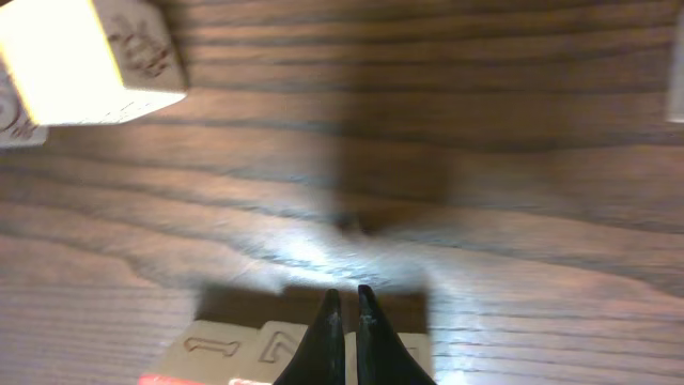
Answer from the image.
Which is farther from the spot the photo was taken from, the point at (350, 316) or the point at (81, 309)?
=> point at (81, 309)
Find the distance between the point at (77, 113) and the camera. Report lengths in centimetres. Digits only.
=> 9.3
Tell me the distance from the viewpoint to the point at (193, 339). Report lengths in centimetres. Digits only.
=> 12.2
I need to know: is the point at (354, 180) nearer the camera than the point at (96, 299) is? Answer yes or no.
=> Yes.
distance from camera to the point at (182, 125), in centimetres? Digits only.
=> 11.9
